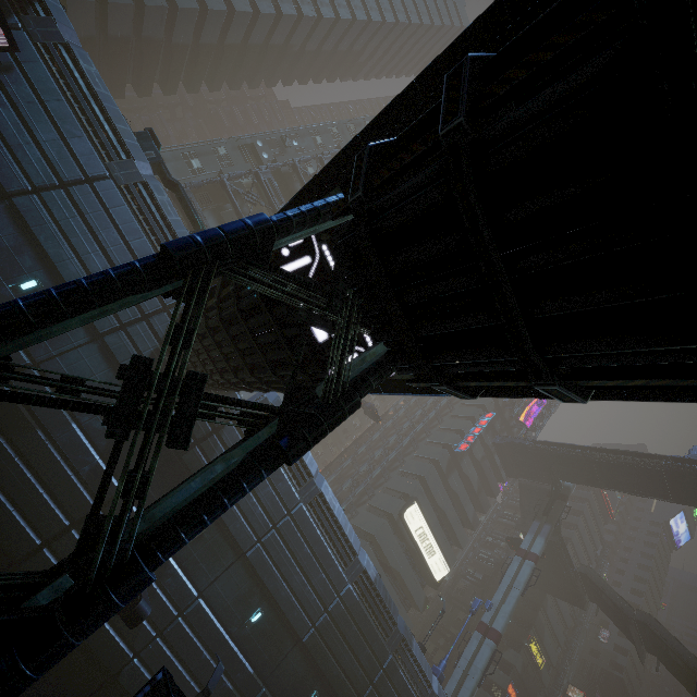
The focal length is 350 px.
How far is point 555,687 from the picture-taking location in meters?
51.9

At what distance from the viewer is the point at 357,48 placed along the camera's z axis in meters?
51.1

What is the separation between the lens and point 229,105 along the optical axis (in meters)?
68.1

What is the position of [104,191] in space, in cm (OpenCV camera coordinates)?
(-1045, -673, 1490)

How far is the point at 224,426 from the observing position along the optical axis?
55.6 feet

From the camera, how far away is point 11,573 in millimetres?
3705

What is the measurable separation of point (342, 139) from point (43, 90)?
33298 millimetres

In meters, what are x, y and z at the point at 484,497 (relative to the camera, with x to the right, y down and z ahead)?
(18.29, 20.05, 47.00)

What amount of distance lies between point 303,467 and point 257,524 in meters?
3.70

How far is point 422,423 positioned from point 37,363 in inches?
1628

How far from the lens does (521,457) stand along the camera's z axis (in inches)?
1801

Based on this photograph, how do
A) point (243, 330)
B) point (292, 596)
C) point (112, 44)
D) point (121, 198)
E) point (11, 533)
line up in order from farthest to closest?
point (112, 44) > point (292, 596) > point (121, 198) > point (11, 533) > point (243, 330)

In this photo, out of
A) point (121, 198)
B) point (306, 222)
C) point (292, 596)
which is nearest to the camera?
point (306, 222)

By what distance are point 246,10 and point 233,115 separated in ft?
108

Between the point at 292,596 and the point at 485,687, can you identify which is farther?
the point at 485,687

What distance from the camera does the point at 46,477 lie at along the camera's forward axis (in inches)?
512

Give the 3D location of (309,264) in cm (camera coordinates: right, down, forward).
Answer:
(-73, -159, 657)

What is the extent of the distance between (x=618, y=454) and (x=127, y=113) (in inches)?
3297

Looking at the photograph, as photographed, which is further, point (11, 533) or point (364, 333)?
point (11, 533)

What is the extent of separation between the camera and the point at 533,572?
36.1 meters

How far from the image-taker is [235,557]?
16.9m

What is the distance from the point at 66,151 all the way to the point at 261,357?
14.2 metres

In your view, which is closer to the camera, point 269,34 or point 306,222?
point 306,222
